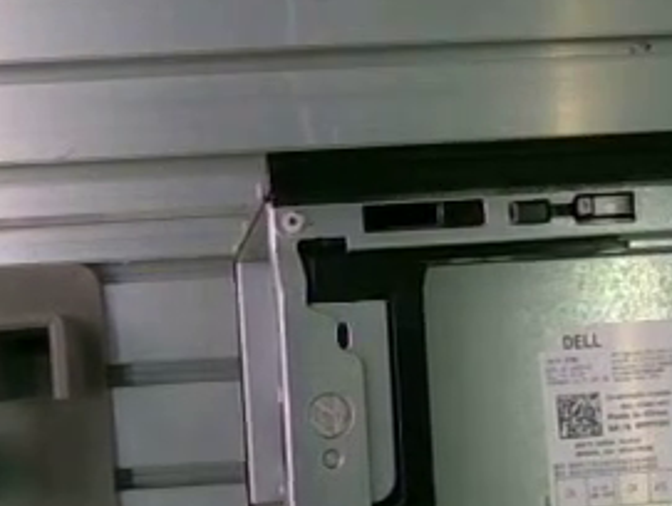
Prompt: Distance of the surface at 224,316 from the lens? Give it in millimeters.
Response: Around 375 millimeters

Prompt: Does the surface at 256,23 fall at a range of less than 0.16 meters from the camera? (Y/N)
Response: N

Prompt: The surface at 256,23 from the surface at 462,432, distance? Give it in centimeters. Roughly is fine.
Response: Around 22 centimeters

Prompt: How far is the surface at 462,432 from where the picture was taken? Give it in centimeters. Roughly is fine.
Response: Around 22 centimeters

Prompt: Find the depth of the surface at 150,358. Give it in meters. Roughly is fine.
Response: Around 0.37 meters

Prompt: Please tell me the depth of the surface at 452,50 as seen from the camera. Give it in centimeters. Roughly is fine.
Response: Around 40 centimeters

